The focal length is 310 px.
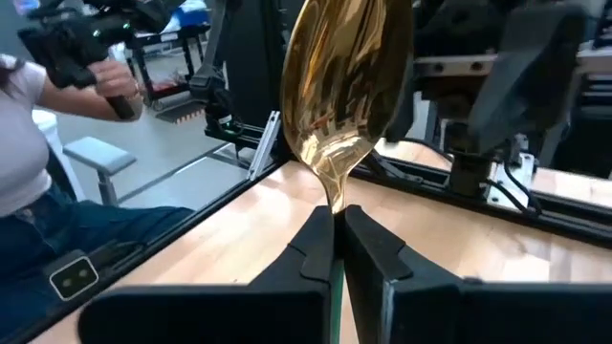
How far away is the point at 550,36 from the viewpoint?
5.25 inches

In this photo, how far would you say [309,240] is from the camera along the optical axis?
3.04 inches

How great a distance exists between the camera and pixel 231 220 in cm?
53.6

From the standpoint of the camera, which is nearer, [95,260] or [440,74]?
[440,74]

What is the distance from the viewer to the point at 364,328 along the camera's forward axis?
7.6cm

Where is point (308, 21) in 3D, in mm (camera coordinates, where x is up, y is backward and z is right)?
(42, -87, 1)

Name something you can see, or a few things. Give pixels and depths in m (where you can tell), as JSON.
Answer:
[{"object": "person", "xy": [21, 139]}, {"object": "gold bowl", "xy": [349, 77], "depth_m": 0.092}]

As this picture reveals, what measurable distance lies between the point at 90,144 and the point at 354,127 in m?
1.171

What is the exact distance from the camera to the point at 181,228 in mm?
517

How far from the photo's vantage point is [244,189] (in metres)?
0.616

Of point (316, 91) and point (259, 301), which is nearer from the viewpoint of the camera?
point (259, 301)

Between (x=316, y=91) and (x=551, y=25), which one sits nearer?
(x=316, y=91)

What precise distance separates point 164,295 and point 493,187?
58.2 cm

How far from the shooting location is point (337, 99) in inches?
3.66

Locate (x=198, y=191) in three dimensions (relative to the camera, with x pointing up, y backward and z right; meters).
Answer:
(-0.134, -2.096, -0.725)

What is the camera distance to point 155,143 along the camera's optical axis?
2.856 metres

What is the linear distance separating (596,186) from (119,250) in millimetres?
783

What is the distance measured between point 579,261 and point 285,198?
0.440 m
